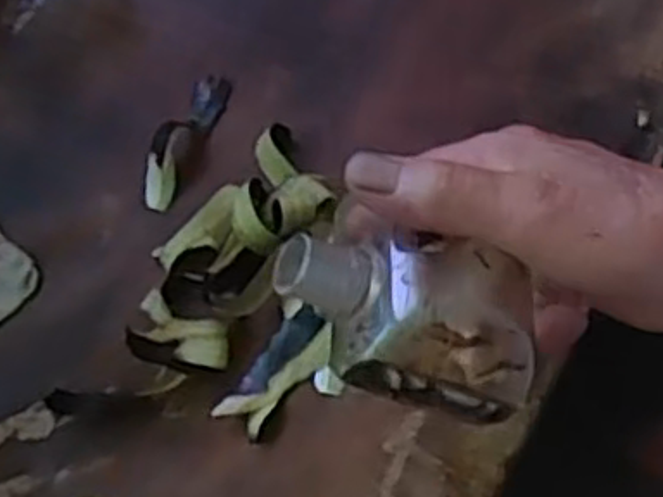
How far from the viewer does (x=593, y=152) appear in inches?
11.62

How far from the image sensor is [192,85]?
1.539 ft

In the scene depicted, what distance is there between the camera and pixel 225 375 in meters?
0.421

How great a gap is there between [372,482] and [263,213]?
0.391 feet

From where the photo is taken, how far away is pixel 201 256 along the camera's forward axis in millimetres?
431

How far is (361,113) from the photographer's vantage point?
44.7 centimetres

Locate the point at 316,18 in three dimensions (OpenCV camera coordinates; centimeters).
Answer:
(-0.4, -10.6, 46.9)

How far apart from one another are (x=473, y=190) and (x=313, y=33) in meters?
0.211

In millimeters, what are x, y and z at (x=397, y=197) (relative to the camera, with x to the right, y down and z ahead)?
(20, -14, 283)

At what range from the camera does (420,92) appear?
1.453 feet

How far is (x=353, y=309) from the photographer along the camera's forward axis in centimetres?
29.1

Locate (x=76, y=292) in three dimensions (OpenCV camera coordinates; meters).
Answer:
(-0.103, 0.019, 0.447)

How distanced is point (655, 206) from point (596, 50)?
185 millimetres

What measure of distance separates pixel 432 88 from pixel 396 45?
2.9cm

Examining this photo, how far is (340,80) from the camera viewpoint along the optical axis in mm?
454

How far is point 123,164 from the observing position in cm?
46.3
